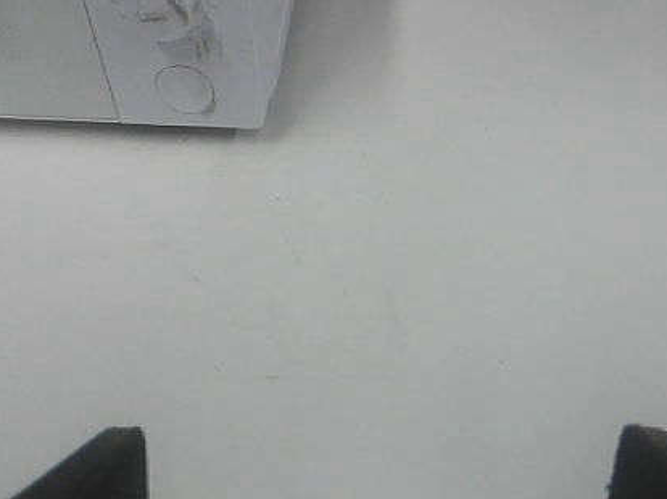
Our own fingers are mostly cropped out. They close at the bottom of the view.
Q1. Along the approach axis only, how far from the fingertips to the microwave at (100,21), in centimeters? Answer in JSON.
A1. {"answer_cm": 38.7}

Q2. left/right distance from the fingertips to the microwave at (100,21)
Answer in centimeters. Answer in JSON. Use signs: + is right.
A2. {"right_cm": -15.2}

